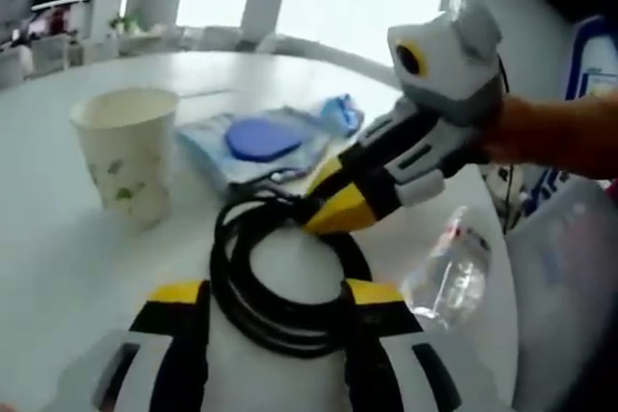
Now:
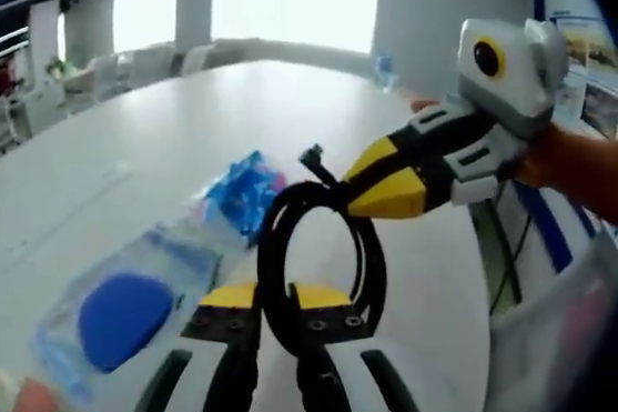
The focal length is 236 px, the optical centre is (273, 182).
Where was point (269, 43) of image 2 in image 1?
[325, 49]
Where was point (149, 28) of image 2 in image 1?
[216, 10]
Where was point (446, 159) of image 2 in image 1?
moved
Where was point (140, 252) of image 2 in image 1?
[275, 115]
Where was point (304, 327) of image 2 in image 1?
on the gripper
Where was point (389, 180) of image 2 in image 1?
moved
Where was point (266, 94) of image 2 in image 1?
[334, 81]
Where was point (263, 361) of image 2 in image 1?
hidden
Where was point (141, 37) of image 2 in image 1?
[206, 17]
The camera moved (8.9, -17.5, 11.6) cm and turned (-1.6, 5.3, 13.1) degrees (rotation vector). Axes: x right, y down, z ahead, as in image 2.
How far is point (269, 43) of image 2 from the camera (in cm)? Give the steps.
Same point in image 1: (325, 49)
Lens distortion: too large to triangulate
Depth by eye: about 212.2 cm
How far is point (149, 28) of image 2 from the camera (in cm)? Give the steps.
Same point in image 1: (216, 10)
Lens distortion: too large to triangulate
Depth by eye: about 253.5 cm
